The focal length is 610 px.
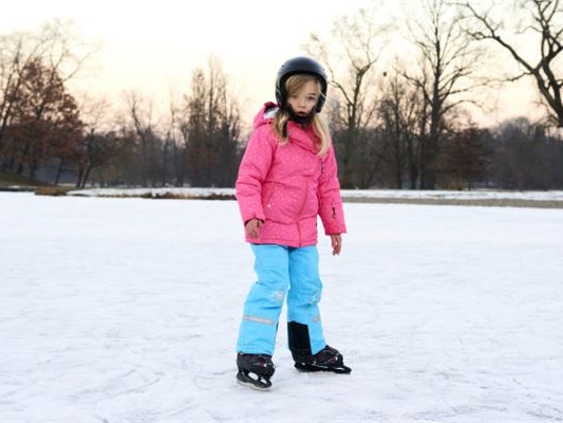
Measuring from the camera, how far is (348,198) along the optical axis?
87.1ft

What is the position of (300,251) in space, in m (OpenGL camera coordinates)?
(0.10, -0.20, -3.05)

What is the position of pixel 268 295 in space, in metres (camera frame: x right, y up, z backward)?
(-0.06, -0.41, -2.95)

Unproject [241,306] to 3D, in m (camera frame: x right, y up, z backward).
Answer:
(-0.32, -0.75, -4.81)

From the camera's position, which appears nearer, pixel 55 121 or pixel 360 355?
pixel 360 355

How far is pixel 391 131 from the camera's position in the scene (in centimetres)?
4805

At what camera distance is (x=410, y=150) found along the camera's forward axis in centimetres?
4721

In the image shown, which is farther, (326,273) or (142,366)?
(326,273)

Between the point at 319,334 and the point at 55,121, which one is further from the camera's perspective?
the point at 55,121

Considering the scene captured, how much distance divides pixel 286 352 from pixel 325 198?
0.95m

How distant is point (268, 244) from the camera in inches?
117

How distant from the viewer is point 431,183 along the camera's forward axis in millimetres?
42050

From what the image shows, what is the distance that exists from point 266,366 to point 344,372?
0.45 meters

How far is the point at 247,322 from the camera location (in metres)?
2.98

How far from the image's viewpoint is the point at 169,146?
67.3 meters

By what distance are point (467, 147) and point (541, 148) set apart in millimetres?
31630

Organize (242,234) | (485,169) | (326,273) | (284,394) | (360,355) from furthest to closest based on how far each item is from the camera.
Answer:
(485,169) > (242,234) > (326,273) > (360,355) > (284,394)

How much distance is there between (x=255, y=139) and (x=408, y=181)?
206 feet

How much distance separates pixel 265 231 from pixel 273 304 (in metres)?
0.36

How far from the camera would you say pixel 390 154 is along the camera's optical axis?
168 feet

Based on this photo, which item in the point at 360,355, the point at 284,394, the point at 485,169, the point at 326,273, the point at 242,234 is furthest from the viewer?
the point at 485,169

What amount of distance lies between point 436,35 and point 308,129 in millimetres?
37891

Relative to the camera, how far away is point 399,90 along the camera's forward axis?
150 feet
